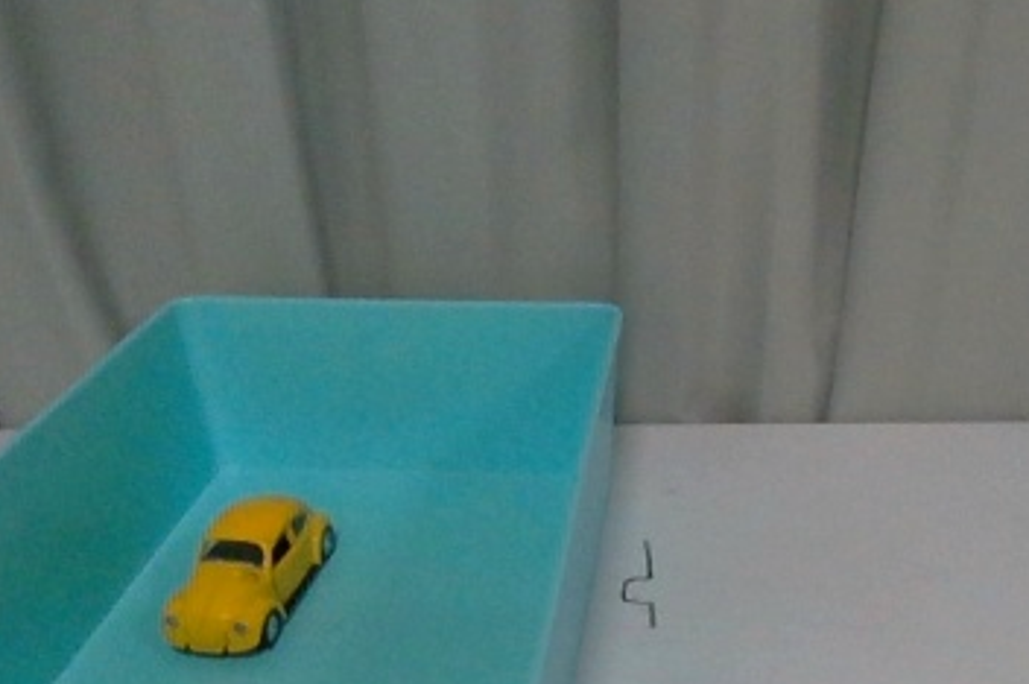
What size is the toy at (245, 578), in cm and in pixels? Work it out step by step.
True span: about 8.1 cm
Endpoints: (199, 653), (296, 500)
Apparent span = sqrt((296 - 199)^2 + (653 - 500)^2) = 181 px
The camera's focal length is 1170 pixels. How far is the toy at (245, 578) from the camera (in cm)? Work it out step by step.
Distance from the camera = focal length * true span / apparent span = 1170 * 8.1 / 181 = 52.4 cm
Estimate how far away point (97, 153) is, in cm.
56.1
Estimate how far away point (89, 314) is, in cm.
59.3
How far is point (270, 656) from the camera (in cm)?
51.3
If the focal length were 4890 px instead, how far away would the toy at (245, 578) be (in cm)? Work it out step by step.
Distance from the camera = focal length * true span / apparent span = 4890 * 8.1 / 181 = 218.8 cm
